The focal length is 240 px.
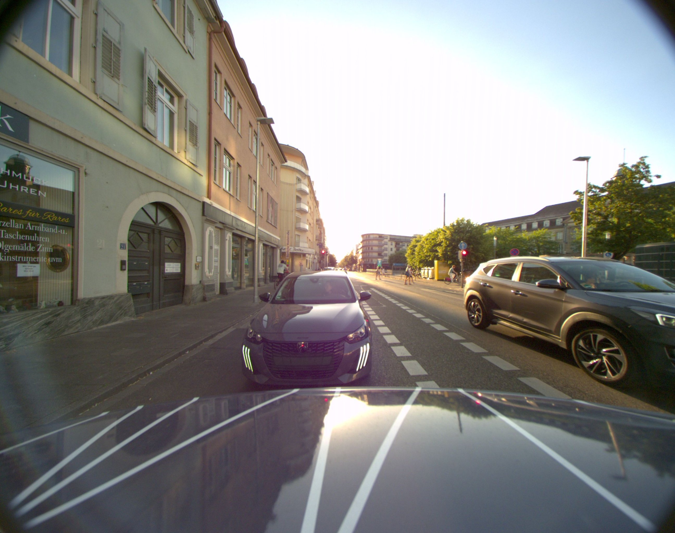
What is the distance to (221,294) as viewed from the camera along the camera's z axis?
10.7 metres

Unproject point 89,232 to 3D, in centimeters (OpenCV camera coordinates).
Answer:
(-523, -78, 497)

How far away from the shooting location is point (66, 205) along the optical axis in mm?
4619

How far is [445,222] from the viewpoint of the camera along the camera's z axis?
29.6 m

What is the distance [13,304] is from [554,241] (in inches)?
3745

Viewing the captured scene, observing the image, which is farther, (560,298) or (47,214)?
(47,214)

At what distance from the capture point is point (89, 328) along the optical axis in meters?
4.92

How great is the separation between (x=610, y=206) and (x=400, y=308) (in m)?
18.1

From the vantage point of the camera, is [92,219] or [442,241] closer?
[92,219]

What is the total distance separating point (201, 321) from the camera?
666cm

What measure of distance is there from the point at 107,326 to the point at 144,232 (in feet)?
8.89

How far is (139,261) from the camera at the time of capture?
655 centimetres

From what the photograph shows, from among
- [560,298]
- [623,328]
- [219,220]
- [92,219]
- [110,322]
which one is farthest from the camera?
[219,220]

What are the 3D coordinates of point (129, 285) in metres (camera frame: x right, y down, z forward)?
(-5.53, 0.42, 6.25)

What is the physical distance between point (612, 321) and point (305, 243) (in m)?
36.9

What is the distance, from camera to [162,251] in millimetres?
7481

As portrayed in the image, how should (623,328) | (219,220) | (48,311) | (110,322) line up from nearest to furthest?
(623,328), (48,311), (110,322), (219,220)

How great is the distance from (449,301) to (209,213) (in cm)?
1114

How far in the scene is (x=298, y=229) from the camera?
37.7 metres

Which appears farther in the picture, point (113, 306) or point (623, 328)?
point (113, 306)

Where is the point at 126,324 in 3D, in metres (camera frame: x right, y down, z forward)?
(-5.18, 1.34, 5.79)

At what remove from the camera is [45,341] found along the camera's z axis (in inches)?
165

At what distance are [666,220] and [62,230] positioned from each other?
24583mm
